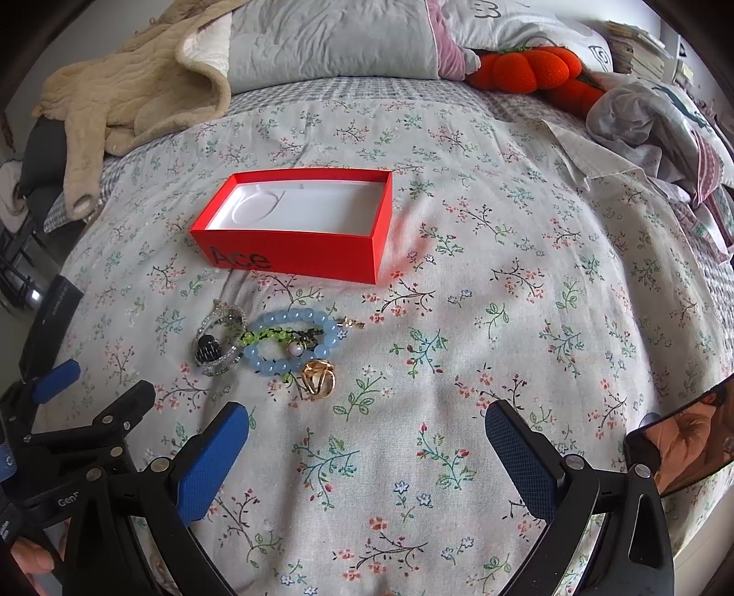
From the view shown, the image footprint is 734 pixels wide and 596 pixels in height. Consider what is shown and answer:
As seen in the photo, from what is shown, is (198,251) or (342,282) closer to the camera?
(342,282)

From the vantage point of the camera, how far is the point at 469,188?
29.5 centimetres

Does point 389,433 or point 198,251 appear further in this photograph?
point 198,251

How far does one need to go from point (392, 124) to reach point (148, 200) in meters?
0.442

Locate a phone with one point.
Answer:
(679, 440)

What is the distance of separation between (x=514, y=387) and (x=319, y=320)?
16.2 centimetres

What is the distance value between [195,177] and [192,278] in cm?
27.1

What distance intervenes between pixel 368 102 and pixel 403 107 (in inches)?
2.52

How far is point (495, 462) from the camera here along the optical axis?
163 mm

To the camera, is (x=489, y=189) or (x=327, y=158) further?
(x=327, y=158)

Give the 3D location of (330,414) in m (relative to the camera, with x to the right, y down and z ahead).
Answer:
(-0.026, 0.063, 0.187)

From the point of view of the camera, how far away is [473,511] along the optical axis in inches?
5.83

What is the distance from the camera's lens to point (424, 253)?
0.251 meters

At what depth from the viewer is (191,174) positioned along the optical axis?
397mm

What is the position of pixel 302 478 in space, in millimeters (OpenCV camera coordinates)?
(-43, 101, 160)

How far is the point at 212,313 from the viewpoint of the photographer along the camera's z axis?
24.2cm

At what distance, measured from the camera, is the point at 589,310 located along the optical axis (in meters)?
0.213

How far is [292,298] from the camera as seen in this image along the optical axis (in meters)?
0.233
